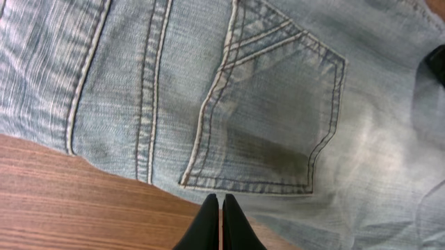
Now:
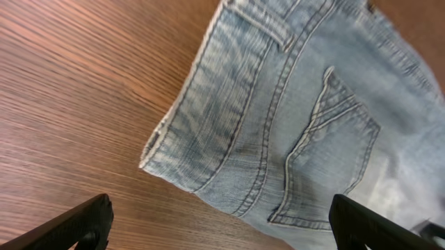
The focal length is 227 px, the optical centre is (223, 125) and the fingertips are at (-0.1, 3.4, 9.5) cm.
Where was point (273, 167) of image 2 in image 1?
[167, 115]
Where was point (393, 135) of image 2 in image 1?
[369, 71]
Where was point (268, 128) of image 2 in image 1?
[150, 66]
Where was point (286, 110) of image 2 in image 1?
[179, 43]
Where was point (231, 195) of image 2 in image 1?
[117, 153]
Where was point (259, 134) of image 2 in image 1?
[133, 73]
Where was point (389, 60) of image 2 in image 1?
out of view
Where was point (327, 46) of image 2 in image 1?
out of view
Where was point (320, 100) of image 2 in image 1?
[232, 27]
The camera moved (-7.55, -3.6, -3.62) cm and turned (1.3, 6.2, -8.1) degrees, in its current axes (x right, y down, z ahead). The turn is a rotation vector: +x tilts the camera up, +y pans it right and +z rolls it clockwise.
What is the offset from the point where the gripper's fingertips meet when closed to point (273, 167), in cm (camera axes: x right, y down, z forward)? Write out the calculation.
Same point in image 1: (167, 115)
Lens distortion: small
Without the rotation = (167, 115) rotated by (-1.3, -6.2, 8.1) degrees = (142, 110)
Shift in x = 142 - 273 = -131 px
Pixels from centre = 142 - 223 = -81 px
Depth = (focal length * move right - pixels from centre * move ahead) / shift = (227 * (-7.55) - (-81) * (-3.62)) / (-131) = (-1713.85 - 293.22) / (-131) = -2007.07 / (-131) = 15.3 cm
Right of the camera = (x - centre x) * depth / focal length = (273 - 223) * 15.3 / 227 = 3.4 cm
Down from the camera = (y - centre y) * depth / focal length = (167 - 125) * 15.3 / 227 = 2.8 cm
Offset = (right, down, depth) - fingertips = (3.4, 2.8, 15.3) - (-0.1, 3.4, 9.5) = (3.5, -0.6, 5.8) cm
Between the fingers? no
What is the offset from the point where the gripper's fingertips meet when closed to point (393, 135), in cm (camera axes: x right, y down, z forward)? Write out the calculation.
Same point in image 1: (369, 71)
Lens distortion: small
Without the rotation = (369, 71) rotated by (-1.3, -6.2, 8.1) degrees = (341, 98)
Shift in x = 341 - 393 = -52 px
Pixels from centre = 341 - 223 = 118 px
Depth = (focal length * move right - pixels from centre * move ahead) / shift = (227 * (-7.55) - 118 * (-3.62)) / (-52) = (-1713.85 - (-427.16)) / (-52) = -1286.69 / (-52) = 24.7 cm
Right of the camera ≈ 18.8 cm
Down from the camera ≈ 1.1 cm
Offset = (right, down, depth) - fingertips = (18.8, 1.1, 24.7) - (-0.1, 3.4, 9.5) = (18.9, -2.3, 15.2) cm
Between the fingers? no
